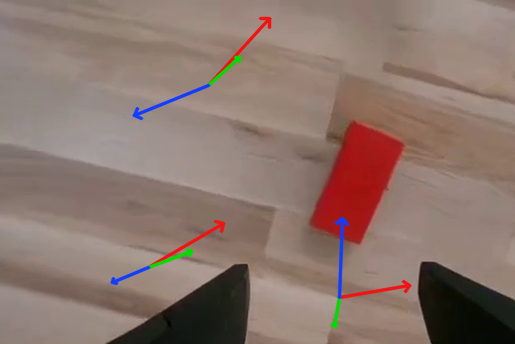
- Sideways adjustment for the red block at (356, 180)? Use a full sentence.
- Taken left-right from the claw, the red block at (356, 180) is located 19 mm to the right.
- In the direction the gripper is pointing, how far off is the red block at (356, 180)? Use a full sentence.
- The gripper's remaining advance to be level with the red block at (356, 180) is 102 mm.
